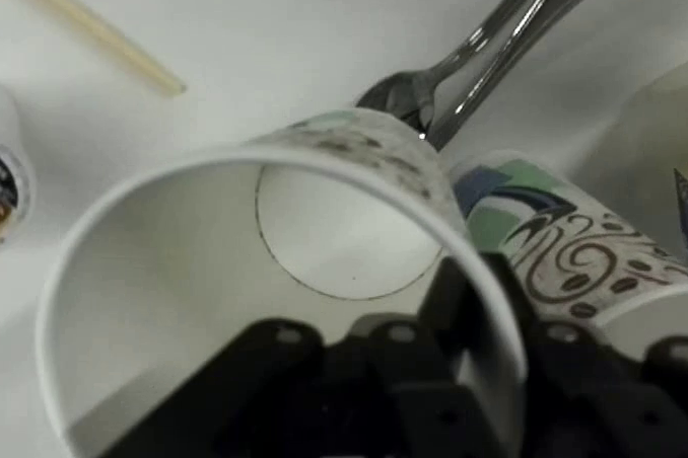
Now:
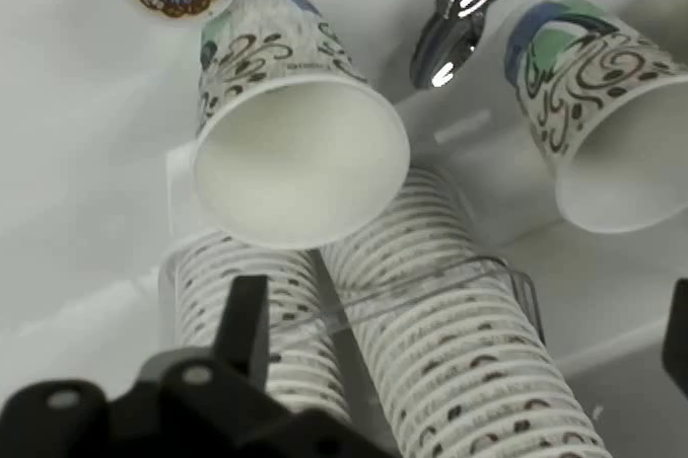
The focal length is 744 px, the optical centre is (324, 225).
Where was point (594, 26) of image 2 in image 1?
[543, 205]
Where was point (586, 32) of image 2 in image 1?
[533, 214]
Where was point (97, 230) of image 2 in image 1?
out of view
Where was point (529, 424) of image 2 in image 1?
out of view
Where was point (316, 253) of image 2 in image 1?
out of view
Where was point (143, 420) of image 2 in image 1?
on the gripper
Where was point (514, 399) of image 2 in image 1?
out of view
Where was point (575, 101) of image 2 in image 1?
hidden
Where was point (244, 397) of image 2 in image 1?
on the gripper
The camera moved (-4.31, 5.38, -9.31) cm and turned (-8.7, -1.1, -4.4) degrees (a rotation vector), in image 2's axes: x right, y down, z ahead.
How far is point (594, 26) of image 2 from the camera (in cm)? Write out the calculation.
Match in image 1: (543, 205)
Lens distortion: small
Without the rotation = (543, 205) rotated by (8.7, 1.1, 4.4) degrees = (567, 108)
Disparity in y = 108 − 26 = 82 px
Pixels from centre = 108 − 225 = -117 px
Depth = (focal length × move down − pixels from centre × move ahead) ÷ disparity = (744 × 5.38 − (-117) × (-9.31)) ÷ 82 = (4002.72 − 1089.27) ÷ 82 = 2913.45 ÷ 82 = 35.5 cm
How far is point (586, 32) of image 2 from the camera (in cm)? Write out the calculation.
Match in image 1: (533, 214)
Lens distortion: small
Without the rotation = (533, 214) rotated by (8.7, 1.1, 4.4) degrees = (556, 117)
Disparity in y = 117 − 32 = 85 px
Pixels from centre = 117 − 225 = -108 px
Depth = (focal length × move down − pixels from centre × move ahead) ÷ disparity = (744 × 5.38 − (-108) × (-9.31)) ÷ 85 = (4002.72 − 1005.48) ÷ 85 = 2997.24 ÷ 85 = 35.3 cm
